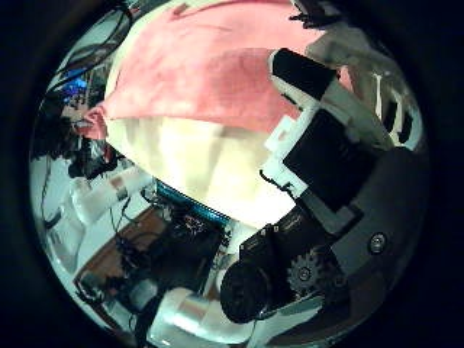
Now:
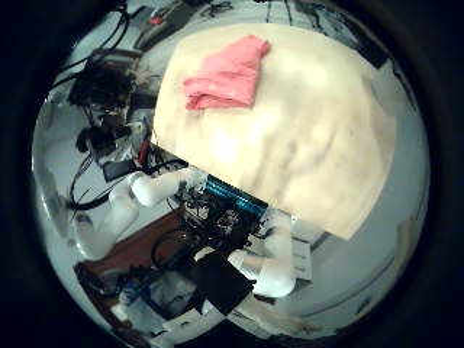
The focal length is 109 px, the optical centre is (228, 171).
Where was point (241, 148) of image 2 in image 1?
[178, 138]
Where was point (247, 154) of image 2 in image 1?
[186, 146]
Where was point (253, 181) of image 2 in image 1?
[201, 187]
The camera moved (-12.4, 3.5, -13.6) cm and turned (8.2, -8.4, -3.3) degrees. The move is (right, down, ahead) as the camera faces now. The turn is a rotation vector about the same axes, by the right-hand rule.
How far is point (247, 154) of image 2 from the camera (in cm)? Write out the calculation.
Match in image 1: (186, 146)
Lens distortion: small
Without the rotation = (186, 146) rotated by (-8.2, 8.4, 3.3) degrees = (205, 161)
Disparity in x = 205 - 247 = -42 px
Pixels from centre = 205 - 228 = -23 px
Depth = (focal length * move right - pixels from centre * move ahead) / disparity = (109 * (-12.4) - (-23) * (-13.6)) / (-42) = (-1351.6 - 312.8) / (-42) = -1664.4 / (-42) = 39.6 cm
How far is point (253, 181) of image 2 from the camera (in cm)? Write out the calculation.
Match in image 1: (201, 187)
Lens distortion: small
Without the rotation = (201, 187) rotated by (-8.2, 8.4, 3.3) degrees = (216, 202)
Disparity in x = 216 - 253 = -37 px
Pixels from centre = 216 - 228 = -12 px
Depth = (focal length * move right - pixels from centre * move ahead) / disparity = (109 * (-12.4) - (-12) * (-13.6)) / (-37) = (-1351.6 - 163.2) / (-37) = -1514.8 / (-37) = 40.9 cm
